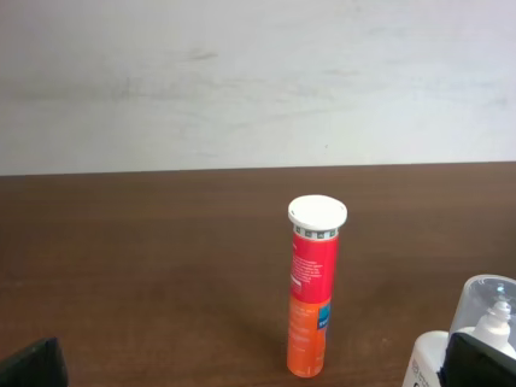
Q1. Is the white lotion bottle near (502, 320) left or right of the gripper, and by how much? [m] Leave out the unit. Count right as positive.
A1. +0.108

Q2. What's the depth to the white lotion bottle near (502, 320)? [m] Leave out the unit.
A2. 0.170

